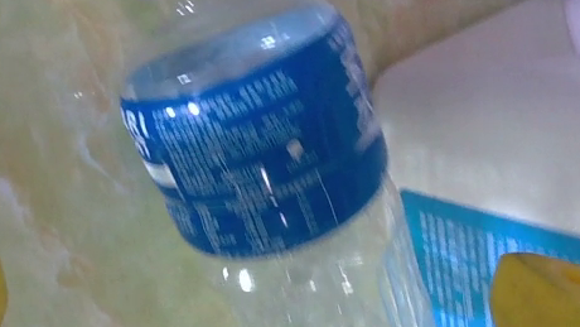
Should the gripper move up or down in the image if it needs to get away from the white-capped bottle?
Down
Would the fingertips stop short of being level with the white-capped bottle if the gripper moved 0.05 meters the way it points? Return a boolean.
False
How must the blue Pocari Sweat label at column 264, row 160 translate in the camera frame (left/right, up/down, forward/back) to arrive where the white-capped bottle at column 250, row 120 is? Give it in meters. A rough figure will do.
0.00 meters left, then 0.01 meters up, then 0.00 meters back
